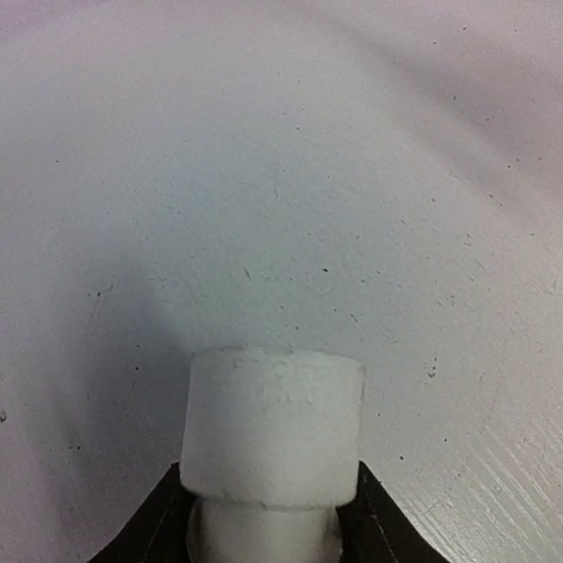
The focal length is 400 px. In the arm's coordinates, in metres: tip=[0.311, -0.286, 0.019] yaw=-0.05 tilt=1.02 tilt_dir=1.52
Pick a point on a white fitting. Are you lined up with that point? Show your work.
White fitting: at (273, 415)
Going straight down, the gripper lands at: (274, 476)
Offset right in the image ≈ -0.001 m
Offset up in the image ≈ 0.011 m
Image right, in the arm's axes = (cos(yaw), sin(yaw)) = (cos(-0.05), sin(-0.05)) = (0.999, -0.050)
Image up, in the arm's axes = (-sin(yaw), cos(yaw)) = (0.050, 0.999)
Move = offset right × image right + offset up × image up = -0.001 × (0.999, -0.050) + 0.011 × (0.050, 0.999) = (0.000, 0.011) m
Goal = tip + move = (0.311, -0.286) + (0.000, 0.011) = (0.311, -0.275) m
Distance to move = √(0.000² + 0.011²) = 0.011 m
Lined up (within 0.02 m)? 0.011 < 0.02, so yes
